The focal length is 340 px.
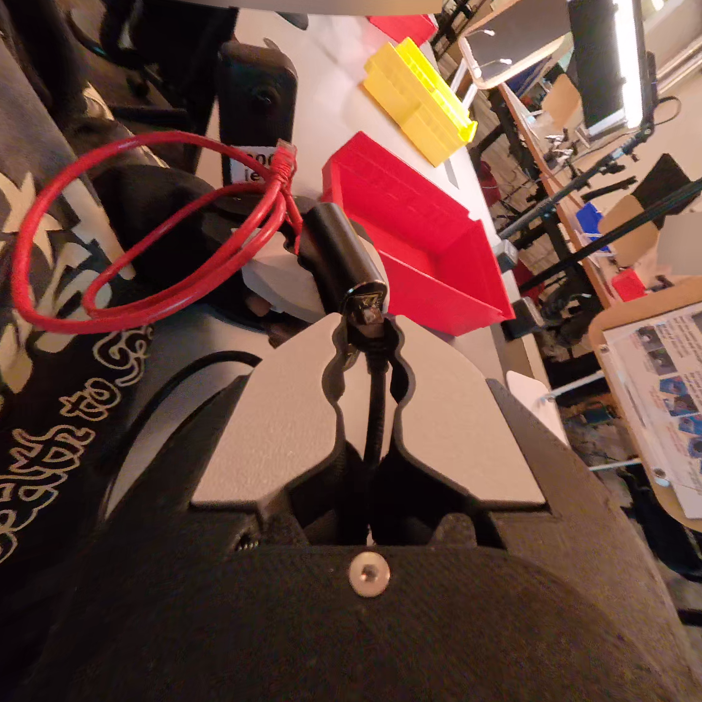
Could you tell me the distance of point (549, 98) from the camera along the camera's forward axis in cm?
239.0

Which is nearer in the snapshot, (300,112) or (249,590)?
(249,590)

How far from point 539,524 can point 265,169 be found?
8.30 inches

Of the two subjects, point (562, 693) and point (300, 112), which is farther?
point (300, 112)

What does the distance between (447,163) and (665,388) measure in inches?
30.71

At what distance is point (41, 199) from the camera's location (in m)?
0.19

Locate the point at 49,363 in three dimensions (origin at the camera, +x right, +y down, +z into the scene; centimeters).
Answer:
(-19.0, 0.7, 22.7)

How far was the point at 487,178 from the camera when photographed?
2914 millimetres

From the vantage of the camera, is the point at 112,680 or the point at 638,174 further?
the point at 638,174

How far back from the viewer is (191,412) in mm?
284

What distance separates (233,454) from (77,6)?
1.96m

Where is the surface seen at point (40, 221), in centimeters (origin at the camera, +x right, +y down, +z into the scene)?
(-16.9, -7.2, 19.4)

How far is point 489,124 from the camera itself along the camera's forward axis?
4.51 metres

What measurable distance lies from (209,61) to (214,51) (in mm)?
36

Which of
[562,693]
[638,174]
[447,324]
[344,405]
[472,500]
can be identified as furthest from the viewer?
[638,174]

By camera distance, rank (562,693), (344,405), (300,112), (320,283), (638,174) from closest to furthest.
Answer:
1. (562,693)
2. (320,283)
3. (344,405)
4. (300,112)
5. (638,174)

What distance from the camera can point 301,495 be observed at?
0.07m

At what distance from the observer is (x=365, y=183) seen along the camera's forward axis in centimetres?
51.2

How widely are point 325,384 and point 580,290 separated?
209.8 cm

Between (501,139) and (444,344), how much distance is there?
5747mm

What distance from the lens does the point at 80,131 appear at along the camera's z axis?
276 millimetres

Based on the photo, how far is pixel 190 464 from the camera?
0.07 metres

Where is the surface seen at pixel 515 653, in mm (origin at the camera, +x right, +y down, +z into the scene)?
(21, 38, 43)
